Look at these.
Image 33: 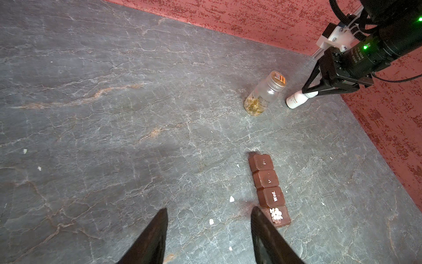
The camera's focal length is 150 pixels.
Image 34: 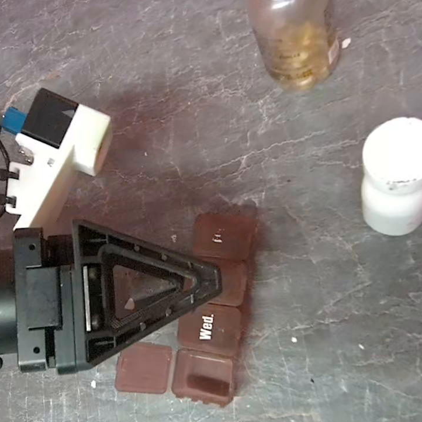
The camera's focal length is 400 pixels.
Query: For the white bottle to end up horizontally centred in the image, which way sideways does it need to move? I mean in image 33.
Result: Left.
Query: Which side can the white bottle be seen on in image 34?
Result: Right.
